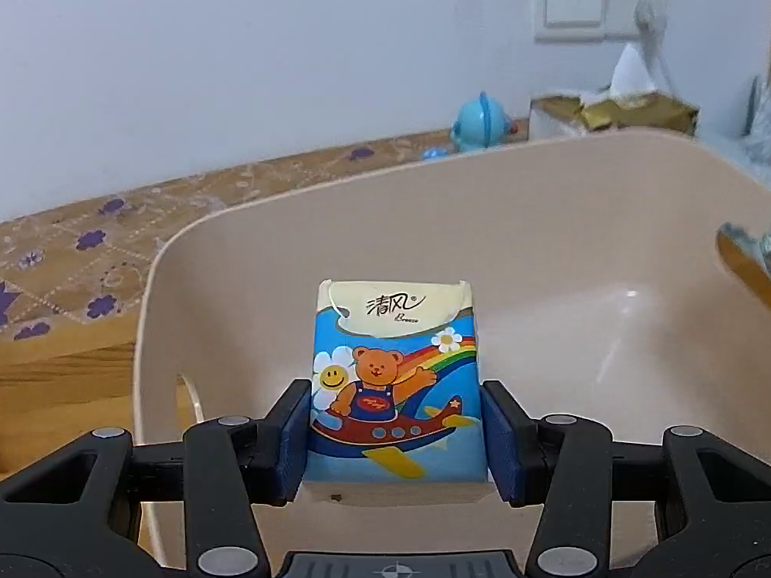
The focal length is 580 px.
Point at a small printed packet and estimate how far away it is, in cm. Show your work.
Position in the image: (397, 397)
Edge pixels: (313, 381), (478, 383)
Size in the image = √((478 − 313)² + (383 − 381)²) = 165 px
Actual size ≈ 4.1 cm
Distance = focal length × actual size / size in the image = 580 × 4.1 / 165 = 14.4 cm
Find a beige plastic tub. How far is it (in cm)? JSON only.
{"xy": [612, 312], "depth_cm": 35.3}
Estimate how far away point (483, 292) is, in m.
0.34
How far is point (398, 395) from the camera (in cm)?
13.8
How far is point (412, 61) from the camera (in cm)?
54.0
